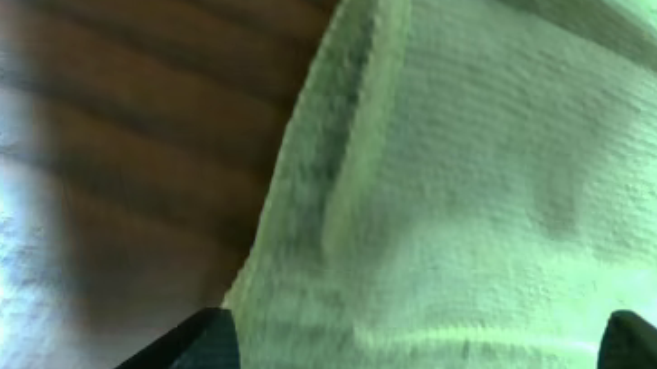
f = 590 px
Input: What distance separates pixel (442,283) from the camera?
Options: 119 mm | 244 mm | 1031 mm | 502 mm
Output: 119 mm
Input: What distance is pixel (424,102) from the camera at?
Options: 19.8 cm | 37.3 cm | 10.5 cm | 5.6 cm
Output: 10.5 cm
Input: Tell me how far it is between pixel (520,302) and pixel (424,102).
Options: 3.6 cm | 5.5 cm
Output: 5.5 cm
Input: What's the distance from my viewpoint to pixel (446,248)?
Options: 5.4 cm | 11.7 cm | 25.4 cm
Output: 11.7 cm
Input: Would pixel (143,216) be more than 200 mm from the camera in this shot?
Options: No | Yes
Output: No
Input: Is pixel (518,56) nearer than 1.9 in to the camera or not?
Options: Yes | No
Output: No
